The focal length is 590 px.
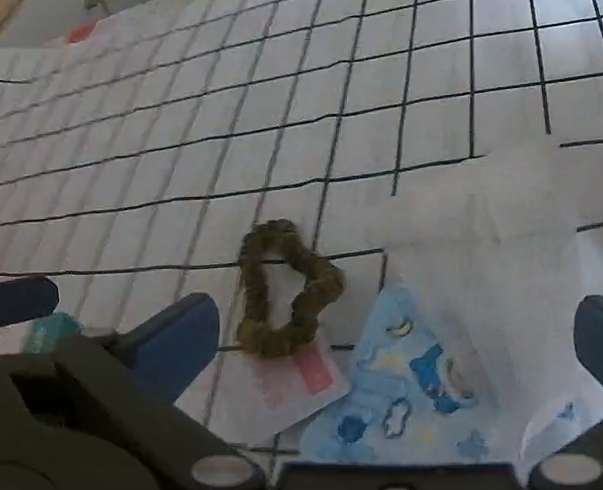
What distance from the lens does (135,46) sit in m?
0.51

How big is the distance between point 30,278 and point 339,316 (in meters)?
0.14

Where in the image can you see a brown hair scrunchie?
(288, 289)

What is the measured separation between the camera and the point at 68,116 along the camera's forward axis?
1.600ft

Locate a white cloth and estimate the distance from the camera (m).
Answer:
[492, 202], 0.254 m

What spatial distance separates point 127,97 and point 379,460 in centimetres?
35.5

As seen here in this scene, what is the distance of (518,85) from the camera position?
0.28m

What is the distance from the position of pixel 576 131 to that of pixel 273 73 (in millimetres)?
207

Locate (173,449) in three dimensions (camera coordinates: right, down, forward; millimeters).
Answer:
(-16, 24, 66)

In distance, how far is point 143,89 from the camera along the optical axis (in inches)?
17.70

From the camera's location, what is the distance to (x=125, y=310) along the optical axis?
32.1 cm

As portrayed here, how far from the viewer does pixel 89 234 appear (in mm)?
376

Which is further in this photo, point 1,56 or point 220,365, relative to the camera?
point 1,56

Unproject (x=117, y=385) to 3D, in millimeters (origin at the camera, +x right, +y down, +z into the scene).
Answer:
(-26, 20, 80)

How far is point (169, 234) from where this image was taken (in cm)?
34.0

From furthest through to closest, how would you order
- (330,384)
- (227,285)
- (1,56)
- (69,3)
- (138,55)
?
(69,3), (1,56), (138,55), (227,285), (330,384)

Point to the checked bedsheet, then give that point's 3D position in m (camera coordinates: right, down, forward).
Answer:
[452,36], at (0.089, -0.124, 0.328)

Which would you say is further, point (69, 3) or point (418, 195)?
point (69, 3)

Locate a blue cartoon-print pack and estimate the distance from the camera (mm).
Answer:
(405, 384), 219 mm

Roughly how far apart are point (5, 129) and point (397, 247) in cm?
45.5

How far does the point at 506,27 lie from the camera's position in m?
0.31
